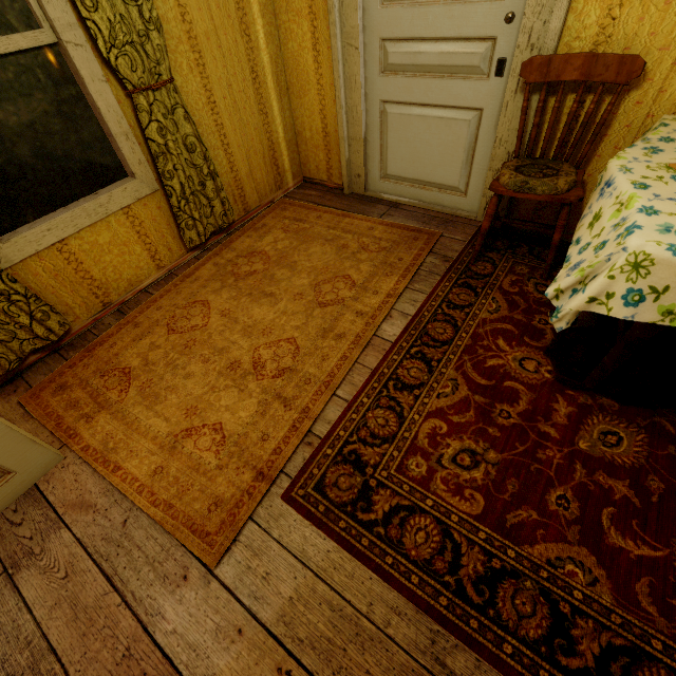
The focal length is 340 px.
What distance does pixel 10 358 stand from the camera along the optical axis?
1.98 meters

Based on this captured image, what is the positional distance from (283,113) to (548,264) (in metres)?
2.59

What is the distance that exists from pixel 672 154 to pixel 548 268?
2.70 ft

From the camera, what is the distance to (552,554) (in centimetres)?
128

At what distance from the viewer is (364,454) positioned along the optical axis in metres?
1.60

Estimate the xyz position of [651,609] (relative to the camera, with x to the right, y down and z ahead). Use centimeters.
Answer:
(106, 92, 115)

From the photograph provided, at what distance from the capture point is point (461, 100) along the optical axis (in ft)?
7.79

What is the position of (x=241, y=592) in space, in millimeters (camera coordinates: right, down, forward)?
(-371, 976, 1299)

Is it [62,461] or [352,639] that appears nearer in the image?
[352,639]

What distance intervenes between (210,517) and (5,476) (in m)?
0.97

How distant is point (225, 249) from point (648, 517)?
3.03 metres

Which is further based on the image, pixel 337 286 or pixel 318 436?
pixel 337 286

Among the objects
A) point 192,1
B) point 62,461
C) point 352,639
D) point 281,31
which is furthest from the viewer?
point 281,31

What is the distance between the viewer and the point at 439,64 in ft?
7.56

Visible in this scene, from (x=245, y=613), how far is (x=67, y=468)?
118cm

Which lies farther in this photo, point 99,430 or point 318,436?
point 99,430

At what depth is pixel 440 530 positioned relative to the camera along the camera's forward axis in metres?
1.36

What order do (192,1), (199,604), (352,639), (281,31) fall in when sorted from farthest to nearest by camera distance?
(281,31) > (192,1) > (199,604) > (352,639)

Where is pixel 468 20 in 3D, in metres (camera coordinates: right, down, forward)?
(0.80, -1.95, 2.07)

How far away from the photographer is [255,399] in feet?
6.07

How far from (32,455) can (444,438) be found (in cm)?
194

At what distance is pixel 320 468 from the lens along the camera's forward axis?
157cm

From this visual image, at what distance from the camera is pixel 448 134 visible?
2.56m
